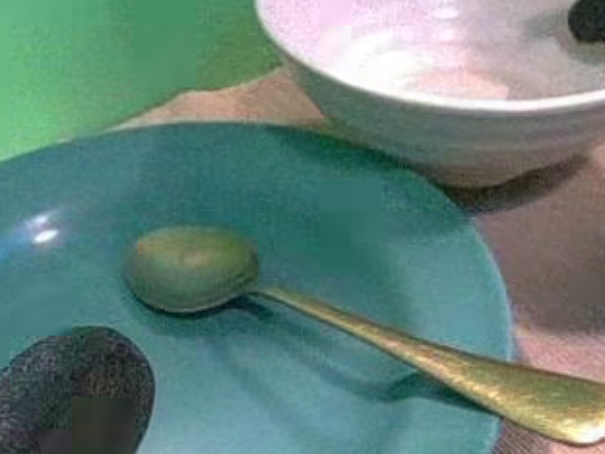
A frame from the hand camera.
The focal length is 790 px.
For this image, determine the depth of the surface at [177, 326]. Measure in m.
0.256m

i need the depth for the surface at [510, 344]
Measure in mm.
193mm

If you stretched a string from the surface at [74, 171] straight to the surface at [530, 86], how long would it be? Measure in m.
0.185m

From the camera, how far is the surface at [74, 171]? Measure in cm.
30.1cm

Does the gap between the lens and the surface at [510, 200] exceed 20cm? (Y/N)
Y

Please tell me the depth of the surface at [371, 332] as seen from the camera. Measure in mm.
207mm

